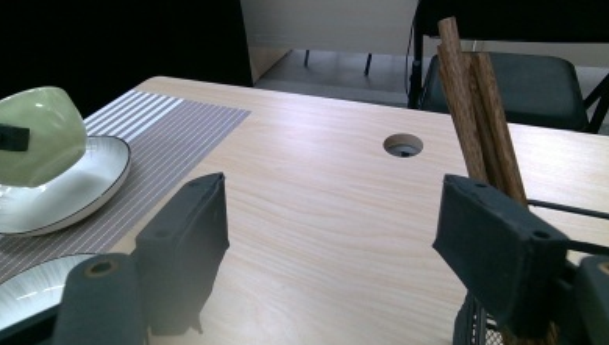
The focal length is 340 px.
How far off is the spot at pixel (x=508, y=100) from whoever took this picture? [millimetres] Roughly is fine. Number only. Answer: 860
From the camera, how far is the spot at pixel (x=133, y=200)? [millimetres] Roughly is fine. Number only. Answer: 425
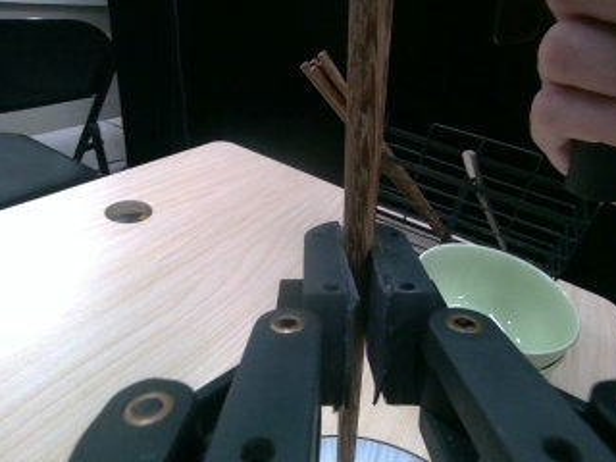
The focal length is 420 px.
How far off is the spot at pixel (x=181, y=270) from whoever took this picture? [millimetres] Roughly is fine. Number only. Answer: 400
From the camera, how far is the spot at pixel (x=164, y=376)? [millimetres] Roughly is fine. Number only. Answer: 301
